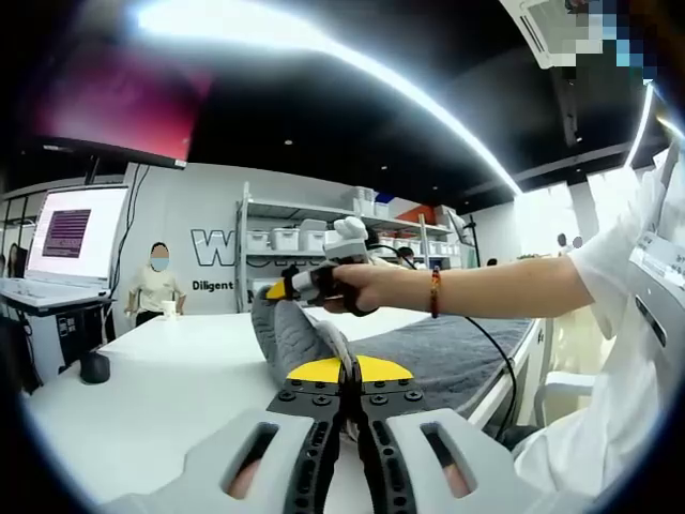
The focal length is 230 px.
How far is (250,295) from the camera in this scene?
2414mm

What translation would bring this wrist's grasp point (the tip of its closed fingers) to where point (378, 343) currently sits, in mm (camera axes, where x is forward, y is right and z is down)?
(320, 69, 130)

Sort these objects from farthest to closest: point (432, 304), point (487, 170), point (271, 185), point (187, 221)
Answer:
1. point (487, 170)
2. point (271, 185)
3. point (187, 221)
4. point (432, 304)

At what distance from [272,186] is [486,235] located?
5.352m

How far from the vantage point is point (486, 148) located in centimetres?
265.3

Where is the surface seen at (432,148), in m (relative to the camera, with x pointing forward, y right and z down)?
(3.037, 1.340, -1.673)

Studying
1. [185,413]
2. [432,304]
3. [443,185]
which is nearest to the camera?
[185,413]

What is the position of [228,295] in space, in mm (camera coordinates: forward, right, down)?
(2507, -1456, 475)

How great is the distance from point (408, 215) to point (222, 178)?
3.698m

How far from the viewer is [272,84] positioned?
1675mm

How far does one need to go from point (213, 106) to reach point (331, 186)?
2.362m

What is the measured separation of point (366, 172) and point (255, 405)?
3.788 metres

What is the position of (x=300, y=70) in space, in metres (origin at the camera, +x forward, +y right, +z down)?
(1.575, -0.437, -1.767)

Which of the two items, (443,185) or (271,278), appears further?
(443,185)

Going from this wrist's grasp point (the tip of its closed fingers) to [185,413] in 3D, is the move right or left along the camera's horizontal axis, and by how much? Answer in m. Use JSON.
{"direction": "left", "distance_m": 0.168}

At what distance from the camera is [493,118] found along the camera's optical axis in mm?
2255

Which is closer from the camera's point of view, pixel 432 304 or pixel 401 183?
pixel 432 304

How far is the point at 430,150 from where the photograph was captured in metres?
3.084

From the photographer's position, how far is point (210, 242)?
2.444 m

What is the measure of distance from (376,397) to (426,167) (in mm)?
4096

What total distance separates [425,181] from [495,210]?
2695mm

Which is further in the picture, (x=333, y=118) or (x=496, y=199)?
(x=496, y=199)

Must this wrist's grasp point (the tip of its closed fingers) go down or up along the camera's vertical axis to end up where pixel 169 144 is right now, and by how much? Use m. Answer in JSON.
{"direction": "up", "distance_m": 0.309}

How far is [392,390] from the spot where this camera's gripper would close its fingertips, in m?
0.052

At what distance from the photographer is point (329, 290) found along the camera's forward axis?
1.162 feet

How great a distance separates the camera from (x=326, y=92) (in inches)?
75.72

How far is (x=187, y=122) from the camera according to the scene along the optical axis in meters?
0.384
